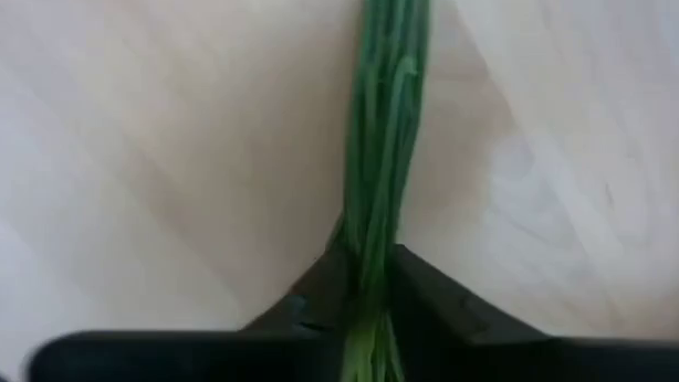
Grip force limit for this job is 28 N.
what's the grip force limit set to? The grip force limit is 28 N.
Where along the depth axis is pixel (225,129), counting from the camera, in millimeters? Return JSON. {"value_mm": 100}
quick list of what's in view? A bunch of thin green stems, black gripper fingers and a pale wood-look surface.
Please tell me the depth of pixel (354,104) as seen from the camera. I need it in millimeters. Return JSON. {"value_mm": 99}
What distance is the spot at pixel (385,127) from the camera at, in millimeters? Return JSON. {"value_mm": 99}
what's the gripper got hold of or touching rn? It's at the lower end of a bunch of thin green stems, and looks to be gripping them.
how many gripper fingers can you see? Two fingers.
